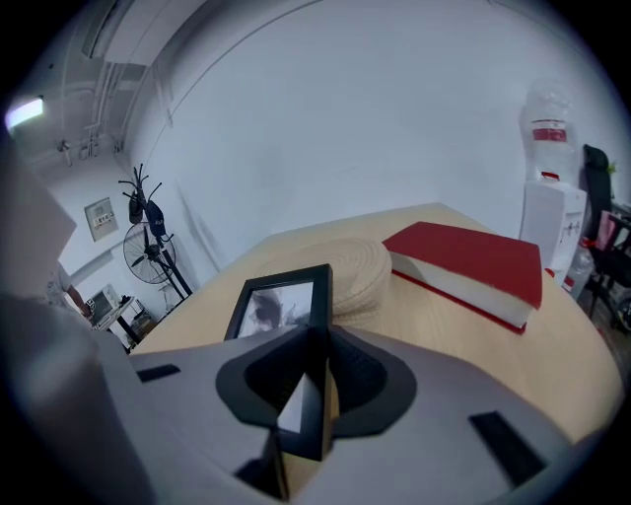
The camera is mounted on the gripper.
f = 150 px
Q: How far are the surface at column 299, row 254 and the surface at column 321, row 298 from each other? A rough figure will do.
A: 12 cm
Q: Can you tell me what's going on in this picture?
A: A gripper is holding a black picture frame over a light wooden table with a thick red book and a round woven item on it, in a white-walled room with a water dispenser and a fan.
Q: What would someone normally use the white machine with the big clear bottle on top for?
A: Dispensing drinking water
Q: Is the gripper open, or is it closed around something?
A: Closed around something
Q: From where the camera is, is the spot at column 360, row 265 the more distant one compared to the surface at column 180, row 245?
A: No
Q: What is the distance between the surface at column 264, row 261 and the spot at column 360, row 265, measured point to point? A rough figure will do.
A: 46 cm
